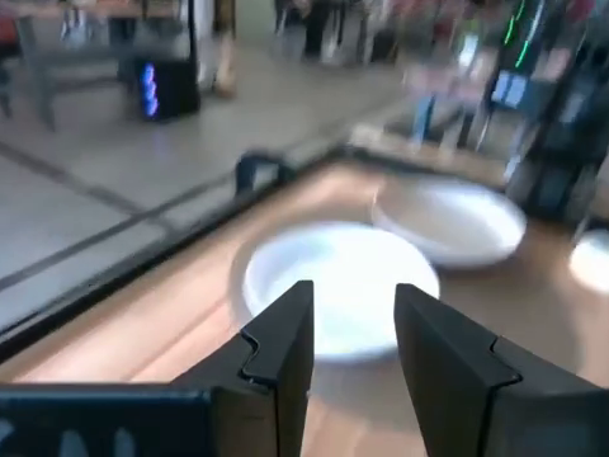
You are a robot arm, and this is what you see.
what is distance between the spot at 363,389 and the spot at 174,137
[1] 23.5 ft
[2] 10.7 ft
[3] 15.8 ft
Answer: [2] 10.7 ft
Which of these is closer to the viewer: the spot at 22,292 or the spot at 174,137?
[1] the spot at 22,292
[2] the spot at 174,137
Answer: [1] the spot at 22,292
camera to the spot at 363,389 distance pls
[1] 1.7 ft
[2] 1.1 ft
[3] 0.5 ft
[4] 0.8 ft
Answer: [2] 1.1 ft
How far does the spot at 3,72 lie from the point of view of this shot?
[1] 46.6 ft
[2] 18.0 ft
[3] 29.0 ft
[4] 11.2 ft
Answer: [4] 11.2 ft
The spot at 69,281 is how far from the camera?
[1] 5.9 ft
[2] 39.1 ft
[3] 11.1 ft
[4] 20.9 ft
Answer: [1] 5.9 ft
